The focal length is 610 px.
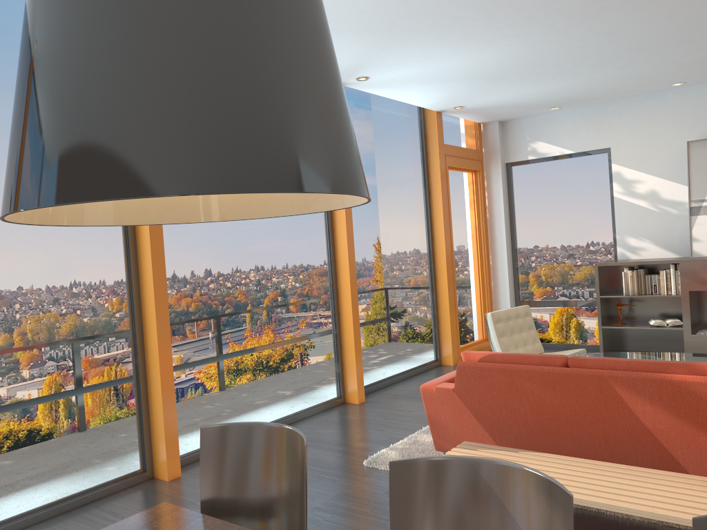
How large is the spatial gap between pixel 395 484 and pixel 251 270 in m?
3.81

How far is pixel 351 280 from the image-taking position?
602 centimetres

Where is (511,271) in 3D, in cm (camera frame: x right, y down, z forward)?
(222, 17, 857)

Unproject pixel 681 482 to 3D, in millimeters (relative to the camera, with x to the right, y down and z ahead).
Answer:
(1503, 1021, 2810)

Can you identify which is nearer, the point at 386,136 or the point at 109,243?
the point at 109,243

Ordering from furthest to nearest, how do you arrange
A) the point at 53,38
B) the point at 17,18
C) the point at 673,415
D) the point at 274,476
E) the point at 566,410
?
the point at 17,18 > the point at 566,410 > the point at 673,415 > the point at 274,476 > the point at 53,38

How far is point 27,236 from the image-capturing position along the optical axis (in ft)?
12.4

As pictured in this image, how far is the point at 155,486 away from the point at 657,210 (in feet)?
20.8

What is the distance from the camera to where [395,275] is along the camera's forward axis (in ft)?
23.0

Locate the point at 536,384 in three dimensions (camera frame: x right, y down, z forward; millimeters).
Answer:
(1020, 692, 3407)

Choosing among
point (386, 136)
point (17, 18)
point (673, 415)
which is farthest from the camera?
point (386, 136)

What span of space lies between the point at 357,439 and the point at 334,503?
1.21 metres

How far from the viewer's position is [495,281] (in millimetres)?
8579

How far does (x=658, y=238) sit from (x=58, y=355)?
261 inches

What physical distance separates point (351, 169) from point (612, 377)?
2718 mm

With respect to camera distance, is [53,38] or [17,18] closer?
[53,38]

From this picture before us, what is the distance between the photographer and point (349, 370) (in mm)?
6072

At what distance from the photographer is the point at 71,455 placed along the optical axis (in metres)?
3.93

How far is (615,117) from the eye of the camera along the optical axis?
25.0 feet

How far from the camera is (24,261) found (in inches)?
148

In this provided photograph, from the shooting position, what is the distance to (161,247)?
4304mm

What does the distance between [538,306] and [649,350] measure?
4.97ft

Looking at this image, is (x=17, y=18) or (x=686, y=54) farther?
(x=686, y=54)
